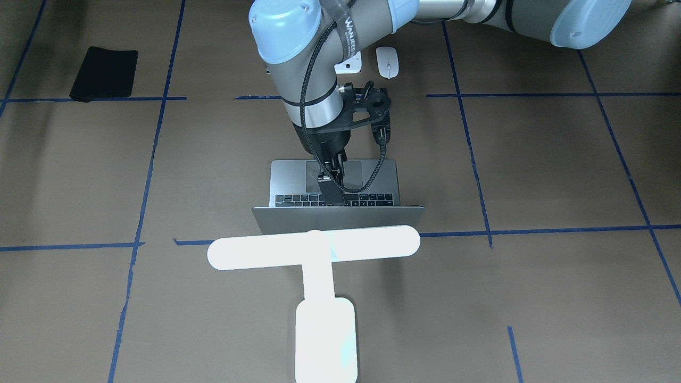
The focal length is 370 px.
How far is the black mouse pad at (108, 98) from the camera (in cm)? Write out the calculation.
Physical size ≈ 11.4 cm
Endpoints: (86, 102), (131, 94)
Size in the image = √((131 - 86)² + (102 - 94)²) = 46 px
Distance from the camera = focal length × physical size / size in the image = 370 × 11.4 / 46 = 91.7 cm
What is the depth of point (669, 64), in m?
1.11
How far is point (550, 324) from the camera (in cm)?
78.1
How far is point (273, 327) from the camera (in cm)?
75.4
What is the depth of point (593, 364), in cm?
75.2
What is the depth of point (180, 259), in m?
0.81
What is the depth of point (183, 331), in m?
0.75
